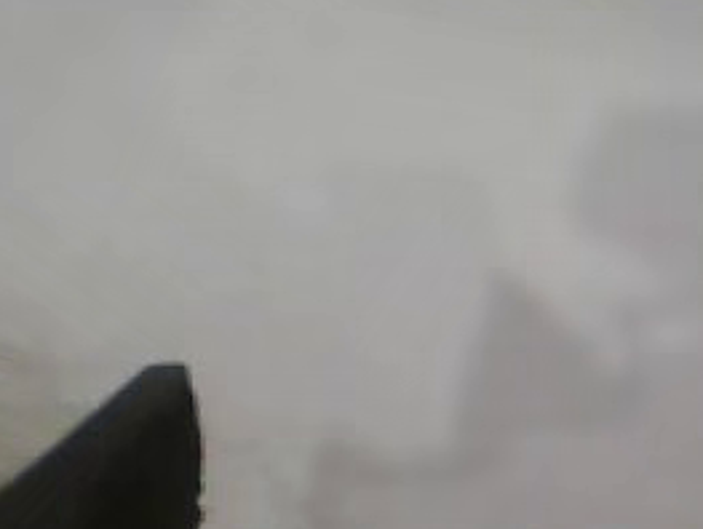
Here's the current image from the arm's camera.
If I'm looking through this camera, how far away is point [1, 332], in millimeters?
It's roughly 277 mm from the lens.

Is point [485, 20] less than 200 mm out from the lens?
No

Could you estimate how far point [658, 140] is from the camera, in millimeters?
About 237 mm.

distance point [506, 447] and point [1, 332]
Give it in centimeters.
10.1 cm

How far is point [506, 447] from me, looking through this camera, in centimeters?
Depth: 24.0 cm.

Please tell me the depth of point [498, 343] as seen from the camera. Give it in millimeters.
It's about 243 mm away.

